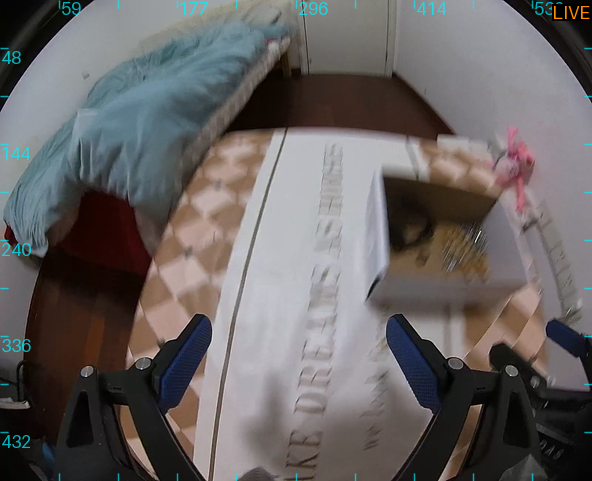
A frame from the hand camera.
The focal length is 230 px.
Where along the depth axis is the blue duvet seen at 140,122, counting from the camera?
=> 0.264m
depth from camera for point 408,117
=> 1.217m
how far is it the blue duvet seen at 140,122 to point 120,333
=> 0.821m
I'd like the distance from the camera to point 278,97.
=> 1.450m
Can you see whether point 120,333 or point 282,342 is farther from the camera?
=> Point 120,333
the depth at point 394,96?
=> 1.420m
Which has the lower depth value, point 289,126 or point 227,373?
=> Point 227,373
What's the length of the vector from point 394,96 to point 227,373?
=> 2.050m
